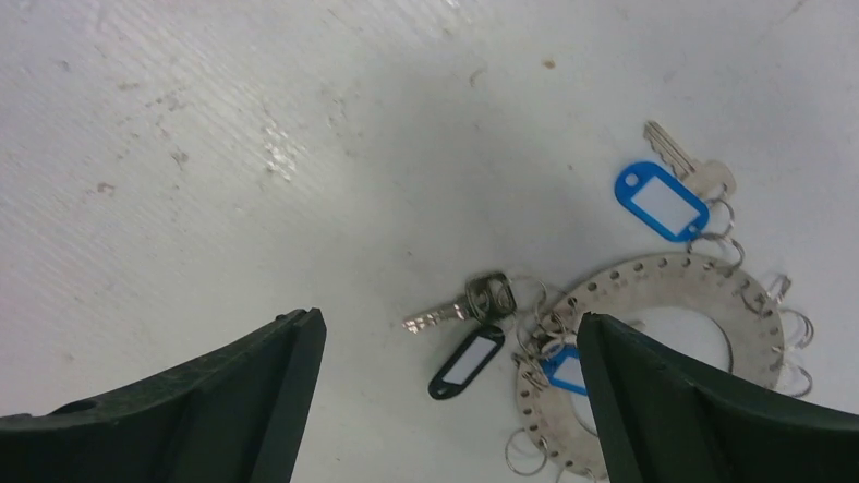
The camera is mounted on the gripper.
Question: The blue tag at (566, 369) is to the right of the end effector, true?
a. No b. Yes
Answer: b.

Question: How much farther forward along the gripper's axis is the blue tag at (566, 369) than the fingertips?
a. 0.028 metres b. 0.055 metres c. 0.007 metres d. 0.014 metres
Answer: a.

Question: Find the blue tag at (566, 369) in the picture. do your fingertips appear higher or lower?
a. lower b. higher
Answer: b.

